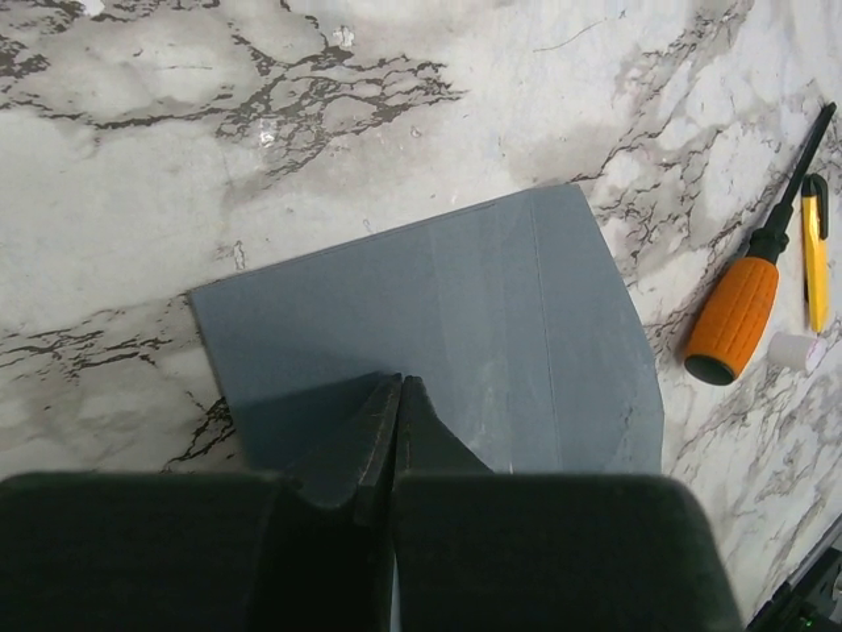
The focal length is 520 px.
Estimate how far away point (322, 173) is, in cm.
13.0
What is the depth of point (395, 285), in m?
0.148
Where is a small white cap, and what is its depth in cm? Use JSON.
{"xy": [796, 352], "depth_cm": 29.8}
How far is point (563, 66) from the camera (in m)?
0.170
